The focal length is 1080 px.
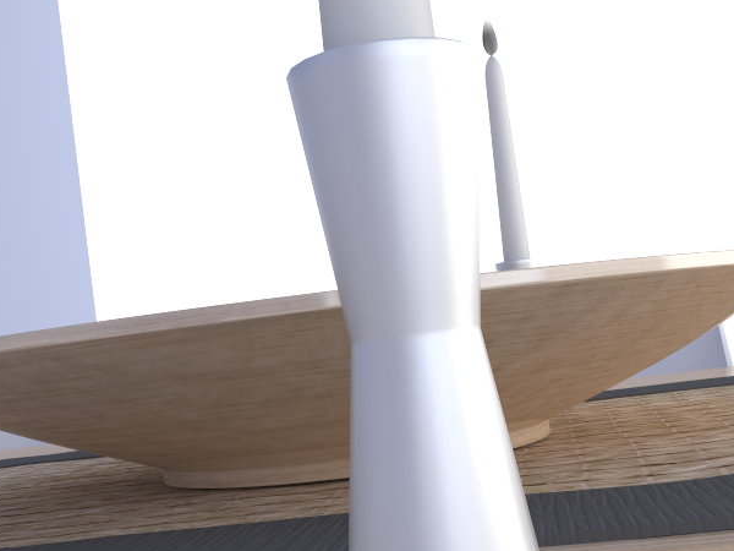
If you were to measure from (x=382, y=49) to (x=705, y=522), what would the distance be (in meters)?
0.17

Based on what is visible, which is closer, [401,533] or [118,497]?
[401,533]

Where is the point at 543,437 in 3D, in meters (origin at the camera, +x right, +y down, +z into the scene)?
(0.09, 0.09, 0.57)

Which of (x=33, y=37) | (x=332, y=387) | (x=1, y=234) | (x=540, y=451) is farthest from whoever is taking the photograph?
(x=33, y=37)

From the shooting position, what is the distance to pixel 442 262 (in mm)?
218

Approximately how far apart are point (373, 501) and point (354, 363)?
3 centimetres

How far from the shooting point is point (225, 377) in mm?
406

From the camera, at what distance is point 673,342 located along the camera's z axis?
0.50 metres

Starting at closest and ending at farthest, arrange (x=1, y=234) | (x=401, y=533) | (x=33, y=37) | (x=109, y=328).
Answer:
(x=401, y=533) → (x=109, y=328) → (x=1, y=234) → (x=33, y=37)

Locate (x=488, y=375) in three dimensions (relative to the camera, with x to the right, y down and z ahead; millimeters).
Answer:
(25, 21, 225)

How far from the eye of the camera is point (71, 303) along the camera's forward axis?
10.5 ft

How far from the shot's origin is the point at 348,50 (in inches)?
8.5

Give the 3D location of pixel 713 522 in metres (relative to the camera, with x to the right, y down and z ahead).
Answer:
(0.10, 0.07, 0.30)

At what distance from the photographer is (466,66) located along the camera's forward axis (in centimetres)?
22

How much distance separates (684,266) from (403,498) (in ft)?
0.78

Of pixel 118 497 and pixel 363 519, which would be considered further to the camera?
pixel 118 497

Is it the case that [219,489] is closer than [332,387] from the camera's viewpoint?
No

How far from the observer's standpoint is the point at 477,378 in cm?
22

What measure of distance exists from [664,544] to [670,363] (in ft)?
3.44

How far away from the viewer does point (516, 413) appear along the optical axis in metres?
0.50

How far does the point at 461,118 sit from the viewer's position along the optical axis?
0.73ft

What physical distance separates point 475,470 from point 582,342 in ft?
0.75

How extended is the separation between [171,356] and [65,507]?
7.6 inches
